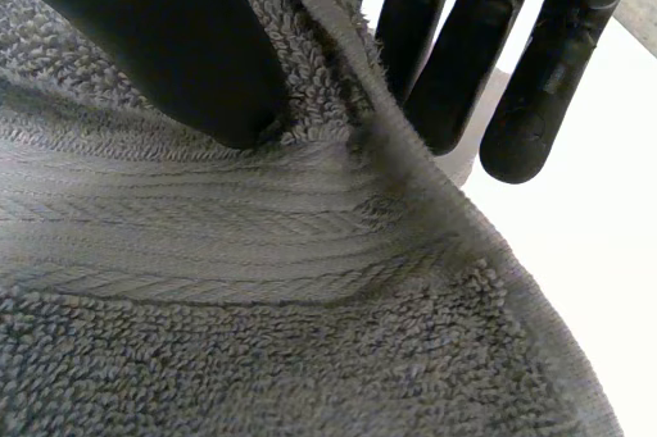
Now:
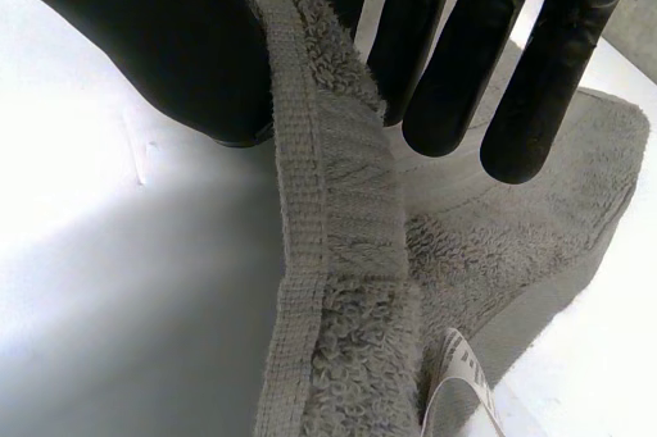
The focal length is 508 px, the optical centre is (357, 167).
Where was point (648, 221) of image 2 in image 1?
[597, 173]
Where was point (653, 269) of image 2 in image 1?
[593, 223]
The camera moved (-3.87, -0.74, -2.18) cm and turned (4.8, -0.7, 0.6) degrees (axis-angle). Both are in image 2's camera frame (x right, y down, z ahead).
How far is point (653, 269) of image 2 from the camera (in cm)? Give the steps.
In image 1: (593, 223)
Lens distortion: small
Without the rotation = (593, 223) rotated by (-4.8, 0.7, -0.6) degrees = (604, 264)
Disparity in x = 604 - 653 = -49 px
Pixels from centre = 604 - 357 = 247 px
Depth = (focal length * move right - pixels from centre * move ahead) / disparity = (508 * (-3.87) - 247 * (-2.18)) / (-49) = (-1965.96 - (-538.46)) / (-49) = -1427.5 / (-49) = 29.1 cm
